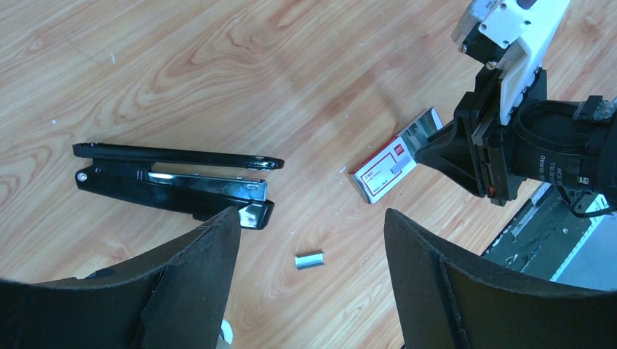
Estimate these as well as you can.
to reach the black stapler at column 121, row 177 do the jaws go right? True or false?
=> false
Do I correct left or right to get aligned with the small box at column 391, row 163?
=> right
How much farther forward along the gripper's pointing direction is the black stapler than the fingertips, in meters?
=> 0.064
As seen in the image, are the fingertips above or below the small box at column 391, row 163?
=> below
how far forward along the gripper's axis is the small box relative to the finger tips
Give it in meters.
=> 0.137
